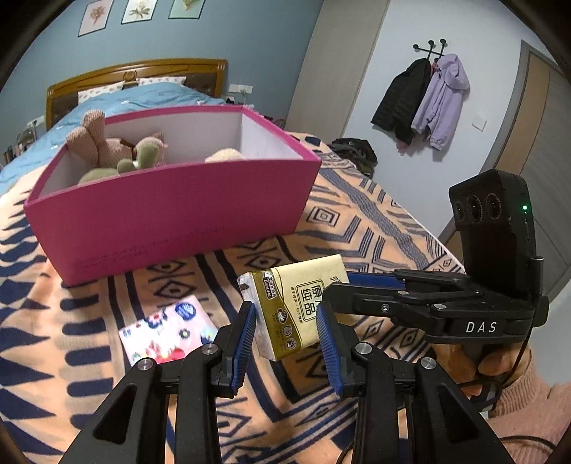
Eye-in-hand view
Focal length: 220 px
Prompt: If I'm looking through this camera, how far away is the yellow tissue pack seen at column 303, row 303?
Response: From the viewpoint of this photo, the yellow tissue pack seen at column 303, row 303 is 11.9 centimeters away.

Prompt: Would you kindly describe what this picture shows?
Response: A black gripper holds a yellow and white package above a patterned orange and navy cloth, with a pink box of soft toys, a bed and jackets hanging on a wall behind it.

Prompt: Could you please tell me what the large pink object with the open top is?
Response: It is a large pink box with some soft toys inside.

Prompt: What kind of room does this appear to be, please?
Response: A bedroom

